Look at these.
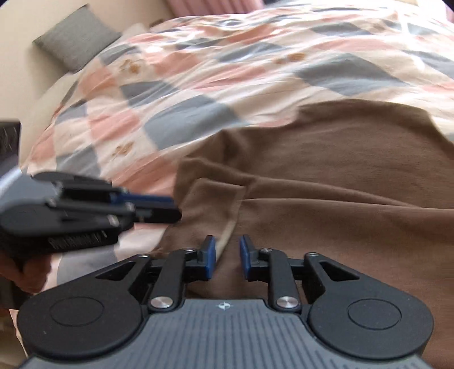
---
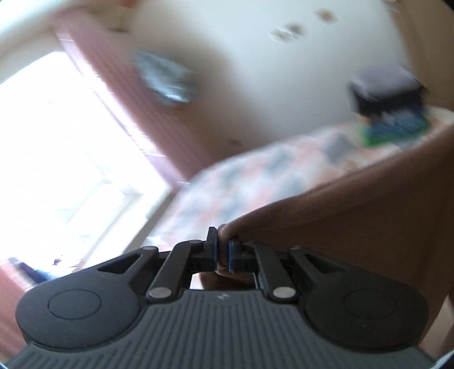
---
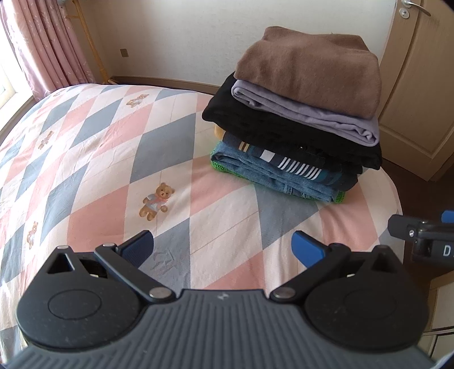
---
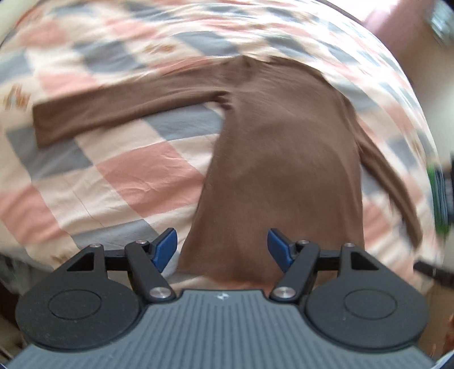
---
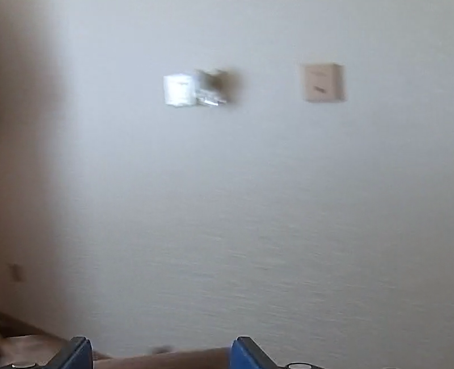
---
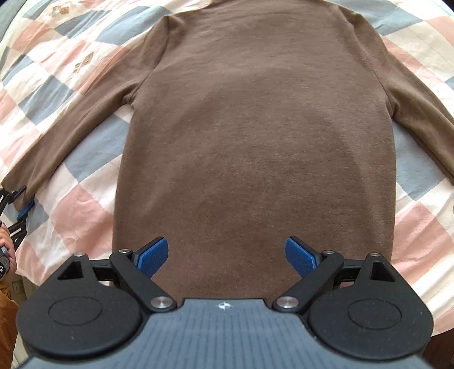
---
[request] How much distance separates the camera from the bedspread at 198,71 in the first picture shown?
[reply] 0.461 m.
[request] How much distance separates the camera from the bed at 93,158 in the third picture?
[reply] 0.441 m.
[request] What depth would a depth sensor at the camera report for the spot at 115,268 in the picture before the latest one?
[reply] 1.477 m.
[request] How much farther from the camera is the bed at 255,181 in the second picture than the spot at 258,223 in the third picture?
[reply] 0.529 m.
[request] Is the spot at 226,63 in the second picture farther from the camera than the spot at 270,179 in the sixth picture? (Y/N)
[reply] Y.
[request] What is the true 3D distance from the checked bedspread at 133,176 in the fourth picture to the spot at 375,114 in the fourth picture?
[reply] 0.733 m.
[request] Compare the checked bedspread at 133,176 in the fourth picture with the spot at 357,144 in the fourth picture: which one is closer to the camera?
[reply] The checked bedspread at 133,176 in the fourth picture.
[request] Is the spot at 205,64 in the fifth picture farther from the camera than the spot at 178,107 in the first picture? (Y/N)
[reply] Y.
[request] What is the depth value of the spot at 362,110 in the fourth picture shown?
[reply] 0.549 m.
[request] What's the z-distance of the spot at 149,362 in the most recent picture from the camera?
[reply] 0.034 m.
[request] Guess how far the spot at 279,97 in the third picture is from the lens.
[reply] 0.261 m.
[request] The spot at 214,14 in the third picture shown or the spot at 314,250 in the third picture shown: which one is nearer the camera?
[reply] The spot at 314,250 in the third picture shown.
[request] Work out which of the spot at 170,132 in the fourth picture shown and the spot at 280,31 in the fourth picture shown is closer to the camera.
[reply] The spot at 170,132 in the fourth picture shown.
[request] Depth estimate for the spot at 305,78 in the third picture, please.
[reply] 0.226 m.
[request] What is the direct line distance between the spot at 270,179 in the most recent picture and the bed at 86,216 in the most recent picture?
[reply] 0.275 m.
